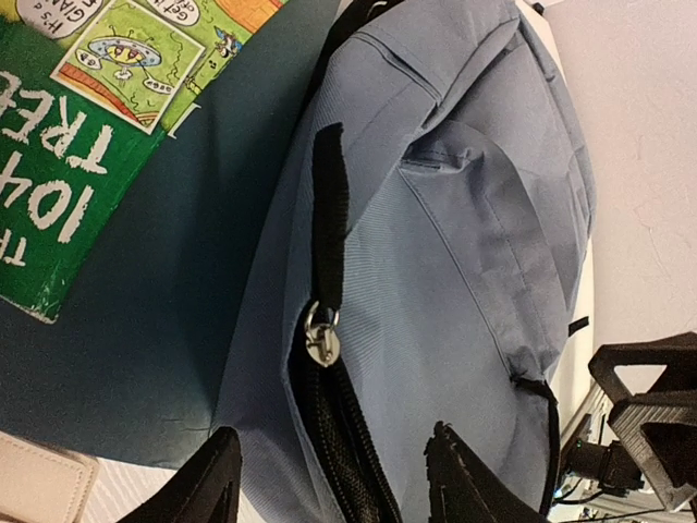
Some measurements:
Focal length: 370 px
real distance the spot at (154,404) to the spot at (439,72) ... 20.2 cm
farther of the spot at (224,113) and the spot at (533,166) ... The spot at (533,166)
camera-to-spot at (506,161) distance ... 19.7 cm
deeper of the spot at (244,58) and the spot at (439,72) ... The spot at (439,72)
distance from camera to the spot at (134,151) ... 9.7 cm
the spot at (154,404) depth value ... 11.7 cm
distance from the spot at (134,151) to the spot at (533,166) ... 26.1 cm
